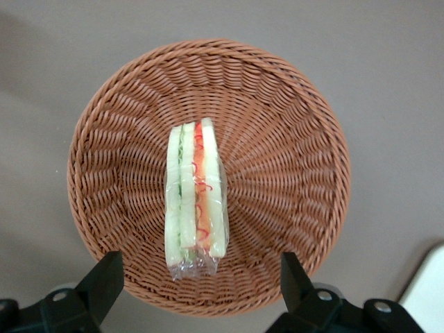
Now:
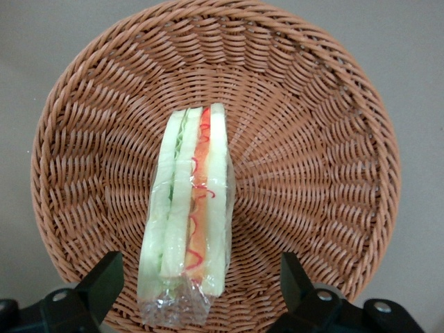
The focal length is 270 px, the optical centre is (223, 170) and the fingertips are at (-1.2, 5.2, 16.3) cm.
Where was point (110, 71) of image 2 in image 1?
[121, 102]
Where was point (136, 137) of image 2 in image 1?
[144, 150]
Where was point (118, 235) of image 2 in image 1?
[138, 230]
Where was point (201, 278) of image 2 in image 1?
[209, 246]
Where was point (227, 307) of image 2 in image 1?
[232, 277]
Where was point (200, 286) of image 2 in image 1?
[209, 251]
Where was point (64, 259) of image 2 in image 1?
[101, 252]
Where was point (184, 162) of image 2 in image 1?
[187, 166]
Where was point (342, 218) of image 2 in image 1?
[313, 195]
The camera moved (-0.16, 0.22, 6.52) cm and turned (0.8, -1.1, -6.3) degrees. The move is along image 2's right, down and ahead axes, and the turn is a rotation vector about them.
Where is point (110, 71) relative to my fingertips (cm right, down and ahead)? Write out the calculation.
In image 1: (121, 102)
Lens distortion: small
Without the rotation = (121, 102) rotated by (-0.8, 1.1, 6.3) degrees = (135, 96)
Parallax in x = 135 - 110 = 25 px
Pixels from centre = 135 - 223 = -88 px
Depth = (focal length * move right - pixels from centre * move ahead) / parallax = (270 * (-0.16) - (-88) * 6.52) / 25 = (-43.2 - (-573.76)) / 25 = 530.56 / 25 = 21.2 cm
Right of the camera = (x - centre x) * depth / focal length = (110 - 223) * 21.2 / 270 = -8.9 cm
Down from the camera = (y - centre y) * depth / focal length = (71 - 170) * 21.2 / 270 = -7.8 cm
Offset = (right, down, depth) - fingertips = (-8.9, -7.8, 21.2) - (-1.2, 5.2, 16.3) = (-7.7, -13.0, 4.9) cm
Is that point where the fingertips would close? no
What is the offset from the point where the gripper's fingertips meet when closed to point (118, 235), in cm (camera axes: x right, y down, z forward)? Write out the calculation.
In image 1: (138, 230)
Lens distortion: small
Without the rotation = (138, 230) rotated by (-0.8, 1.1, 6.3) degrees = (137, 224)
Parallax in x = 137 - 118 = 19 px
Pixels from centre = 137 - 223 = -86 px
Depth = (focal length * move right - pixels from centre * move ahead) / parallax = (270 * (-0.16) - (-86) * 6.52) / 19 = (-43.2 - (-560.72)) / 19 = 517.52 / 19 = 27.2 cm
Right of the camera ≈ -10.7 cm
Down from the camera ≈ 6.7 cm
Offset = (right, down, depth) - fingertips = (-10.7, 6.7, 27.2) - (-1.2, 5.2, 16.3) = (-9.5, 1.5, 10.9) cm
Is that point where the fingertips would close? no
